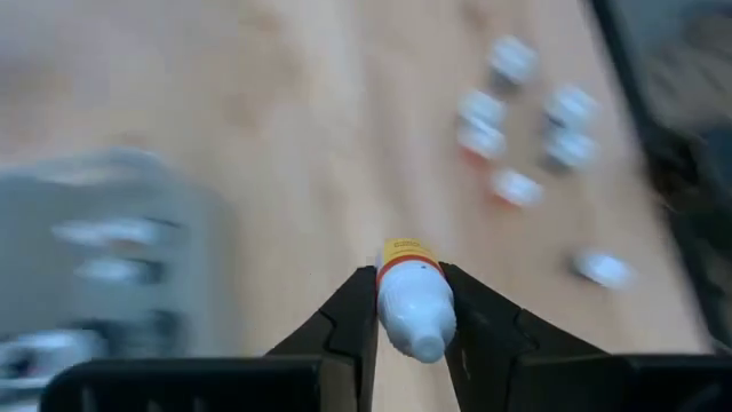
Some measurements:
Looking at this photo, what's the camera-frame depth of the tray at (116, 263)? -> About 29.0 cm
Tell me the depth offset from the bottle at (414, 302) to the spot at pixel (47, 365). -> About 11.4 cm
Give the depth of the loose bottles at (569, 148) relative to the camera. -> About 22.8 cm
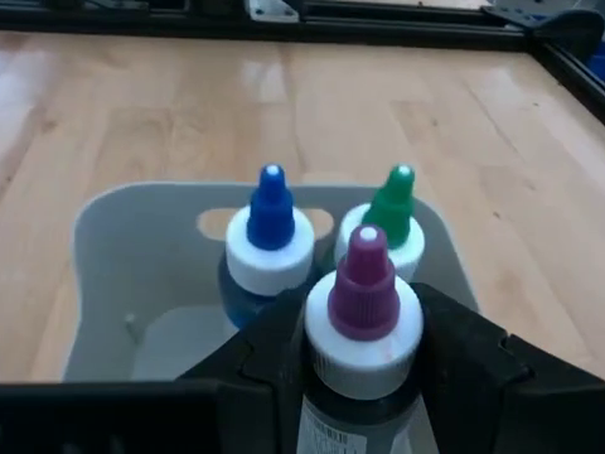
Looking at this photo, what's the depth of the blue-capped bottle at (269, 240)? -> About 11.5 cm
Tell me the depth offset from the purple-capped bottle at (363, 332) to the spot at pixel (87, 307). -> About 6.8 cm
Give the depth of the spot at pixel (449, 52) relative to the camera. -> About 45.2 cm
